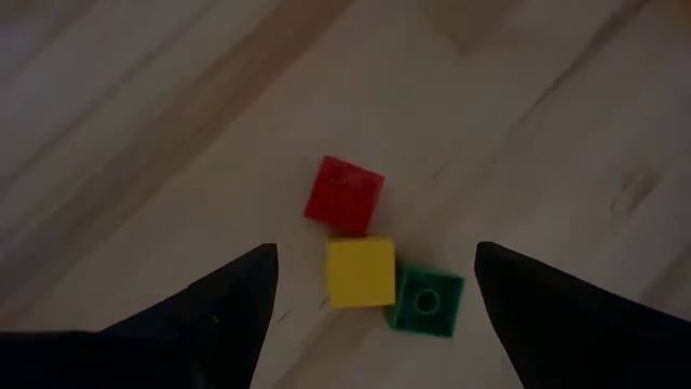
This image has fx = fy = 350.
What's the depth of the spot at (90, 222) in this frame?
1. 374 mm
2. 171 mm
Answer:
2
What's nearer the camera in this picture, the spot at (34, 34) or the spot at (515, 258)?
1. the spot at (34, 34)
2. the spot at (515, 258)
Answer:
2
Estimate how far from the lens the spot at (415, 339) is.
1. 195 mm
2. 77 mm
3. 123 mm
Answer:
1
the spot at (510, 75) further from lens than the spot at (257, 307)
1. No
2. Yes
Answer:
2
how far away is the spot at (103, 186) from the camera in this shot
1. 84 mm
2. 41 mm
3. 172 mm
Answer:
3
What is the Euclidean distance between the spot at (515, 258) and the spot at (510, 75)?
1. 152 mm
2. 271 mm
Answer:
1
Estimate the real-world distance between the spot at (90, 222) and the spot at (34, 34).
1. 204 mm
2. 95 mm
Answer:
2
